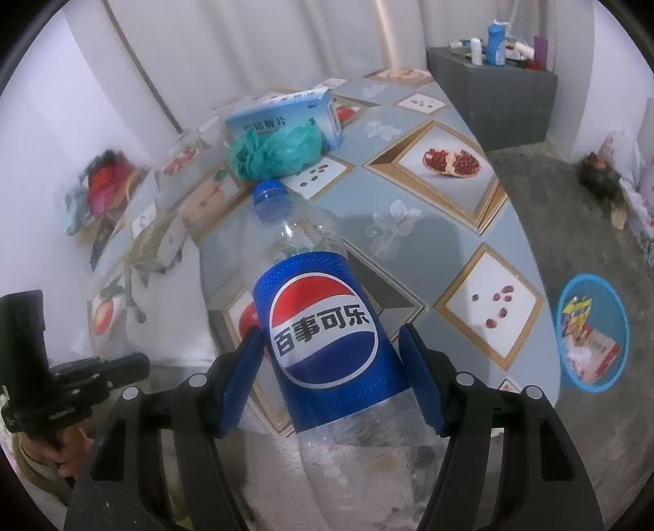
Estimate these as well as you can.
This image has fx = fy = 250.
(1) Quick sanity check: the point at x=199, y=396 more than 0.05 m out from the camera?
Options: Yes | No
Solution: Yes
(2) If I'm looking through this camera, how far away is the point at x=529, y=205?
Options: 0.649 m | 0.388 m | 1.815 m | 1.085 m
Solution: 0.649 m
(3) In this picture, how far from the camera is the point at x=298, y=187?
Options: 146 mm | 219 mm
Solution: 219 mm
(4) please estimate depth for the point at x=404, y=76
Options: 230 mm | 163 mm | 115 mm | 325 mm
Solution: 325 mm
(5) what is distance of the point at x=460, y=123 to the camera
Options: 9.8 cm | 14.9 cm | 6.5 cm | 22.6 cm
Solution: 22.6 cm
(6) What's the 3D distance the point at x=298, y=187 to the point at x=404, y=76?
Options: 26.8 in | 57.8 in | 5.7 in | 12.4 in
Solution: 12.4 in
